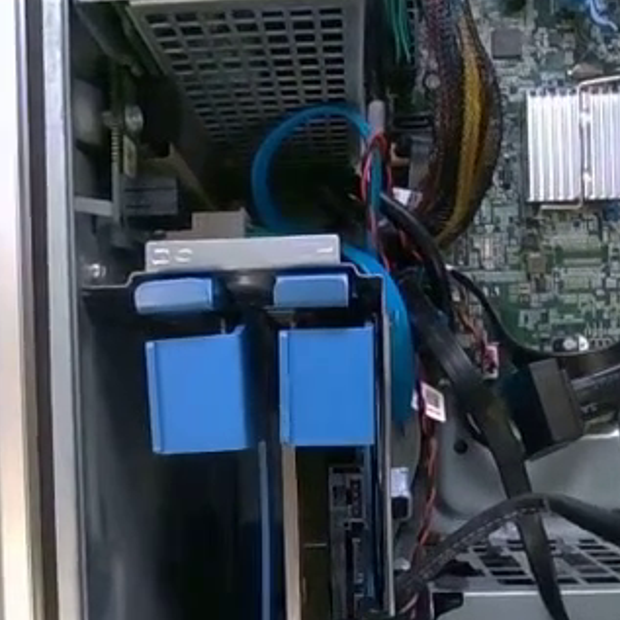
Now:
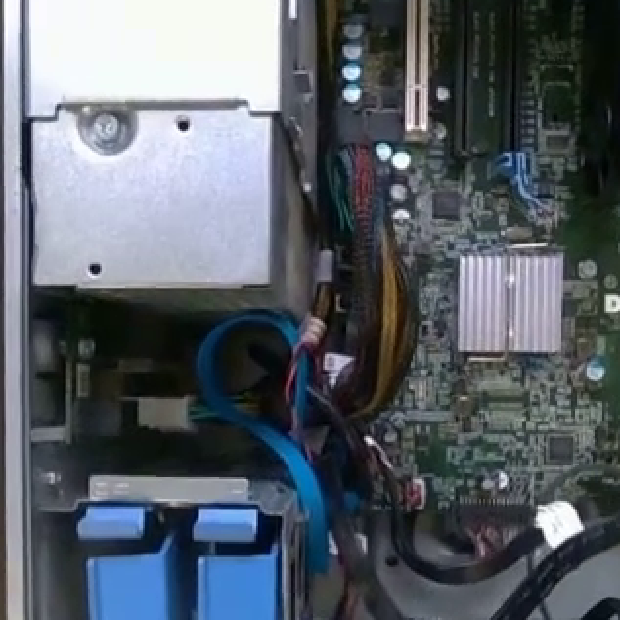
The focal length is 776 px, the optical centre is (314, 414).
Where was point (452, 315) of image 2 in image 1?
[519, 164]
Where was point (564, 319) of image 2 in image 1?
out of view
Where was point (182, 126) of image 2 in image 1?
out of view
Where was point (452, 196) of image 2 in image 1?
[513, 34]
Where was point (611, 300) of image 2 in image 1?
out of view
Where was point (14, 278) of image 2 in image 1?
out of view
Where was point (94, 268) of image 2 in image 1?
out of view
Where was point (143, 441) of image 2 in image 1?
hidden
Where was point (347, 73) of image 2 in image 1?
out of view
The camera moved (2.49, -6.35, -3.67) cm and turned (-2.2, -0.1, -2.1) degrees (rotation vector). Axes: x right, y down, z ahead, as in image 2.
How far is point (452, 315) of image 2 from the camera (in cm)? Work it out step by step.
Match in image 1: (519, 164)
Lens distortion: small
With the camera's turn undone = (519, 164) rotated by (2.2, 0.1, 2.1) degrees = (533, 138)
Disparity in y = 138 − 315 = -177 px
Pixels from centre = 138 − 414 = -276 px
Depth = (focal length × move down − pixels from centre × move ahead) / disparity = (776 × (-6.35) − (-276) × (-3.67)) / (-177) = (-4927.6 − 1012.92) / (-177) = -5940.52 / (-177) = 33.6 cm
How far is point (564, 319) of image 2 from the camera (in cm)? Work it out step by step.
Match in image 1: out of view, so can't triangulate
Estimated depth ≈ 33.1 cm
